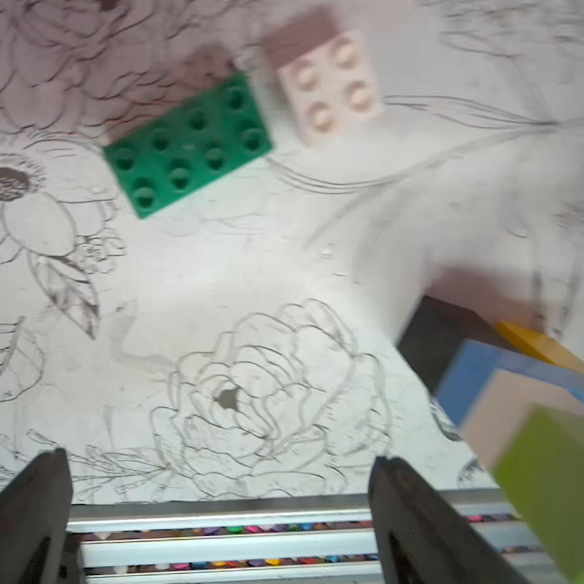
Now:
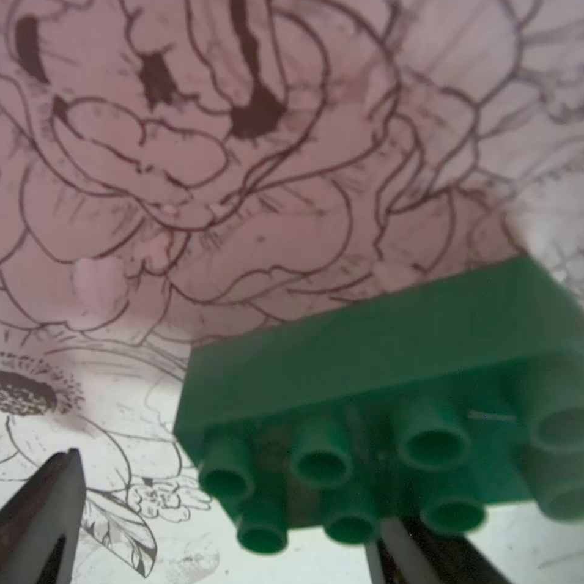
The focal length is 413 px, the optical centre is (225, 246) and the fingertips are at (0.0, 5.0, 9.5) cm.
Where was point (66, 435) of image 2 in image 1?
[37, 211]
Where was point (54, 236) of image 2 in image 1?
[27, 71]
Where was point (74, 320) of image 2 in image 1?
[39, 122]
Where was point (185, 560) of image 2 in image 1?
[117, 310]
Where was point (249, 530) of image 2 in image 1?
[137, 197]
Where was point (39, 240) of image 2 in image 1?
[20, 75]
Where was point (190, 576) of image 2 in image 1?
[122, 327]
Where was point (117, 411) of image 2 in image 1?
[65, 183]
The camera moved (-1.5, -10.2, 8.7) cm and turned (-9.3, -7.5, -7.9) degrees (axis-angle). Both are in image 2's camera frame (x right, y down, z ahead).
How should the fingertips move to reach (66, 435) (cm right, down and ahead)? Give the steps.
Same point in image 1: (37, 211)
Lens distortion: small
With the camera's turn undone = (37, 211) rotated by (9.3, 7.5, 7.9) degrees = (105, 124)
Parallax in y = 124 - 435 = -311 px
Pixels from centre = 124 - 246 = -122 px
Depth = (focal length × move down - pixels from centre × move ahead) / parallax = (413 × (-10.2) - (-122) × 8.7) / (-311) = (-4212.6 - (-1061.4)) / (-311) = -3151.2 / (-311) = 10.1 cm
Right of the camera ≈ -3.9 cm
Down from the camera ≈ 4.3 cm
Offset = (right, down, depth) - fingertips = (-3.9, 4.3, 10.1) - (0.0, 5.0, 9.5) = (-3.9, -0.7, 0.6) cm
Would closing now pinch that exact spot? maybe
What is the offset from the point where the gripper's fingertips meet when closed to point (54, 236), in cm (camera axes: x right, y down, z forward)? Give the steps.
Same point in image 1: (27, 71)
Lens distortion: small, but non-square pixels can throw off triangulation
Depth ≈ 7.7 cm
Right of the camera = (x - centre x) × depth / focal length = (54 - 225) × 7.7 / 413 = -3.2 cm
Down from the camera = (y - centre y) × depth / focal length = (236 - 246) × 7.7 / 413 = -0.2 cm
Offset = (right, down, depth) - fingertips = (-3.2, -0.2, 7.7) - (0.0, 5.0, 9.5) = (-3.2, -5.2, -1.8) cm
Would closing now pinch that exact spot? no
